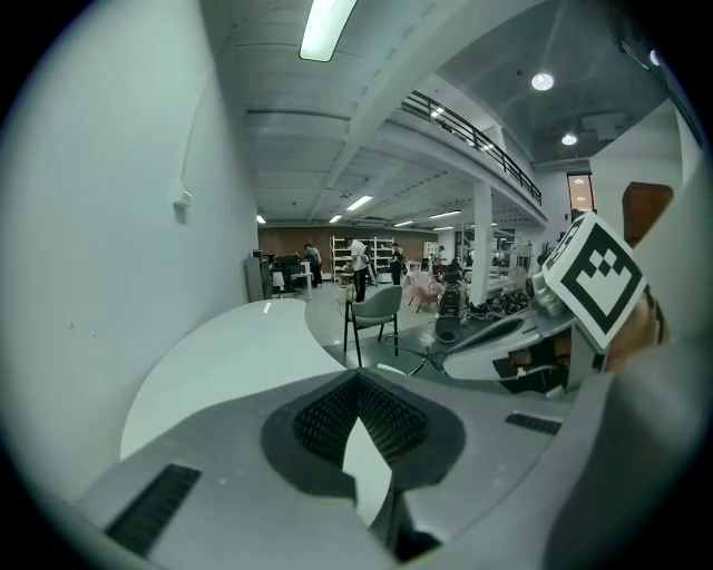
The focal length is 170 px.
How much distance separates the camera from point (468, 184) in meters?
2.99

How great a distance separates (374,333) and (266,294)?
1558 millimetres

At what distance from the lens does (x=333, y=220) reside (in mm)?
4808

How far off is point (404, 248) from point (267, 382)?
540.2 centimetres

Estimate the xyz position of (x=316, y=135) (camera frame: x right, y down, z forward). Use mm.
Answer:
(-405, -1623, 1421)

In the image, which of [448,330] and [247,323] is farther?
[448,330]

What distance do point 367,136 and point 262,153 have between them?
1539 millimetres

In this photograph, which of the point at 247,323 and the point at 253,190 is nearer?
the point at 247,323

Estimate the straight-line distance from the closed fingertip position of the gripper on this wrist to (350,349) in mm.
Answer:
1816

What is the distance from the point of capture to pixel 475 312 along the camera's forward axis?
2.46 metres

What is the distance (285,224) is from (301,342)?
4.94m

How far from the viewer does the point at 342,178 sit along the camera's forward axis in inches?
121.07

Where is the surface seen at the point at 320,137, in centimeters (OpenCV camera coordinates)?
(-45.1, -195.3, 175.4)

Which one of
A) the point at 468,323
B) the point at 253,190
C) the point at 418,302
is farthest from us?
the point at 418,302

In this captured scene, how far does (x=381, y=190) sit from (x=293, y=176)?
2.11 meters

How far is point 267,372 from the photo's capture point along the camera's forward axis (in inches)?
15.47

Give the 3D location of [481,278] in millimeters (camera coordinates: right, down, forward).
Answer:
(2344, -147, 2693)

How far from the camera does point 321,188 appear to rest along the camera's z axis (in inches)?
129.11

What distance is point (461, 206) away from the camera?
166.83 inches

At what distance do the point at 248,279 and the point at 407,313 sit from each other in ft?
9.59

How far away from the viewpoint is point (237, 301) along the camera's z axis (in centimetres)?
124.4

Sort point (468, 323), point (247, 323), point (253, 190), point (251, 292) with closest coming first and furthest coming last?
point (247, 323) → point (251, 292) → point (253, 190) → point (468, 323)

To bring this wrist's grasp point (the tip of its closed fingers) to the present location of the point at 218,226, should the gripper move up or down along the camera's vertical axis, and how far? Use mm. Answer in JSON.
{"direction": "up", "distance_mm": 453}

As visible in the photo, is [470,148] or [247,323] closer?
[247,323]

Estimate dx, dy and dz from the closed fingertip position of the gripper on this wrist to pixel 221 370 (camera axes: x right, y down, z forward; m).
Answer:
(-0.380, 0.180, 0.259)

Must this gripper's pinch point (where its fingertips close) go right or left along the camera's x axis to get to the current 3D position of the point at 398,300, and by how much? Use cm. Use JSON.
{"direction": "right", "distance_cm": 36.2}

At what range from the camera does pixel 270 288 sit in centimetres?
219.9
